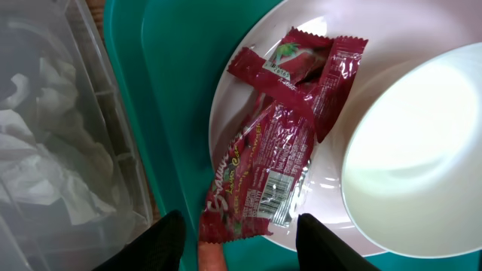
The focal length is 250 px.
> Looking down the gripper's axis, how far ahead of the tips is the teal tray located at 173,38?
~90 mm
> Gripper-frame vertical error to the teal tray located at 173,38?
up: 60 mm
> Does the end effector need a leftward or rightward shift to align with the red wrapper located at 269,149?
right
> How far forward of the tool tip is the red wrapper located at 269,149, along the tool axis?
~61 mm
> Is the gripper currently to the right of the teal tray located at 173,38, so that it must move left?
yes
